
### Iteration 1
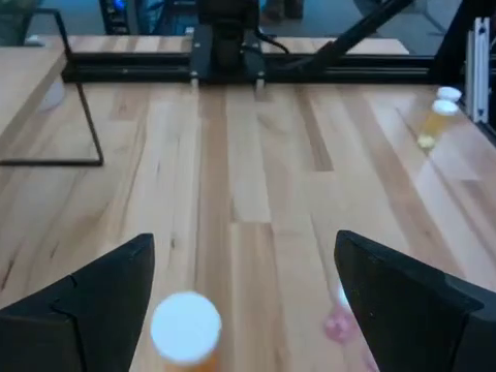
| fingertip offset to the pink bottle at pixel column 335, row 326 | Right 3.5 in / down 5.7 in / forward 4.8 in. |

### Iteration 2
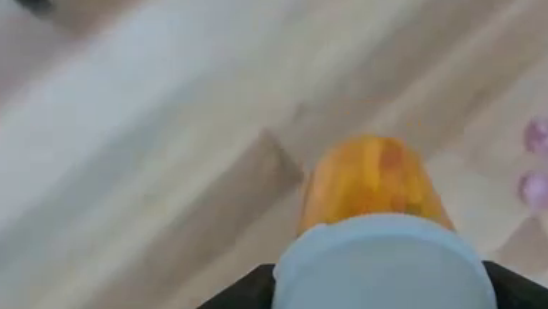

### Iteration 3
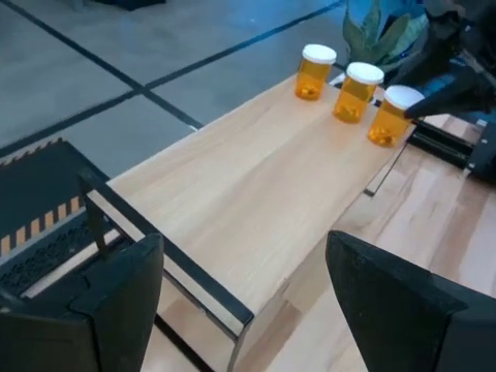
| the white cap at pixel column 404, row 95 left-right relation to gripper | Right. |
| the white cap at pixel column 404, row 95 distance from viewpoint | 15.4 in. |

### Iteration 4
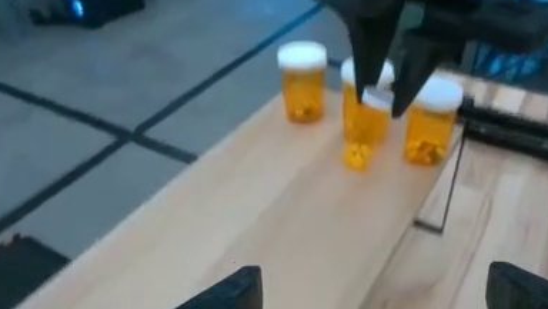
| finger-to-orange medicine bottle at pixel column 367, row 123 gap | 12.9 in. |
